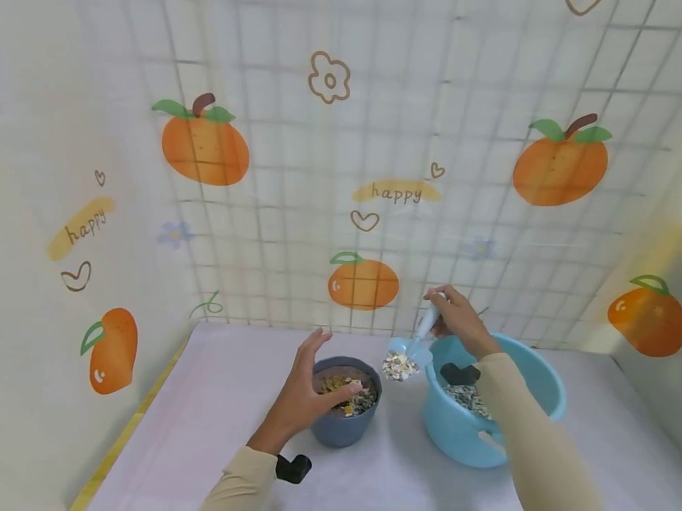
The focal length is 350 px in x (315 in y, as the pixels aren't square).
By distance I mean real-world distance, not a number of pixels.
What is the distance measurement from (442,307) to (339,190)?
0.955ft

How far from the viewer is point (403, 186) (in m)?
0.626

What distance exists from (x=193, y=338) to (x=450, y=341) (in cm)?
60.2

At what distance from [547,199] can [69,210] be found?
32.36 inches

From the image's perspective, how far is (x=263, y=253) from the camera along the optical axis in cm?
76.7

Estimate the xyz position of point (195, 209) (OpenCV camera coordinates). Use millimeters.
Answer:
(-289, -102, 716)

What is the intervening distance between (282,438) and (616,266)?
70.8 cm

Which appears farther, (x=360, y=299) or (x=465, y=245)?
(x=360, y=299)

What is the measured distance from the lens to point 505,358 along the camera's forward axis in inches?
18.29

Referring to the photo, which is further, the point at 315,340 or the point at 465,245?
the point at 465,245

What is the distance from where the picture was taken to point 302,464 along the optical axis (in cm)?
48.2

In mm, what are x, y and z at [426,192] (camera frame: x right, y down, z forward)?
(155, -127, 629)

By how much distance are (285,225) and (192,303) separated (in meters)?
0.341

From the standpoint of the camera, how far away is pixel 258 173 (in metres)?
0.646

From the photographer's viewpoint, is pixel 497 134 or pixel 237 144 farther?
pixel 237 144

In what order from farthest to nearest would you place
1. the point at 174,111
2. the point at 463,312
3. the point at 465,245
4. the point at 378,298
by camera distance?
the point at 378,298 → the point at 465,245 → the point at 174,111 → the point at 463,312

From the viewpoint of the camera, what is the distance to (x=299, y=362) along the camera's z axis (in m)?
0.528

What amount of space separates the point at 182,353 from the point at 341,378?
16.02 inches

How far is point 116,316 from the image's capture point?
24.91 inches

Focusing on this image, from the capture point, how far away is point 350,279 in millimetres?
772

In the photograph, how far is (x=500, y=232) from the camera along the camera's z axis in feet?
2.176

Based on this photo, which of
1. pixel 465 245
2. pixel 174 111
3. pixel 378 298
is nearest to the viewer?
pixel 174 111

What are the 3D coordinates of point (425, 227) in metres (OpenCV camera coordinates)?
(0.165, -0.060, 0.674)
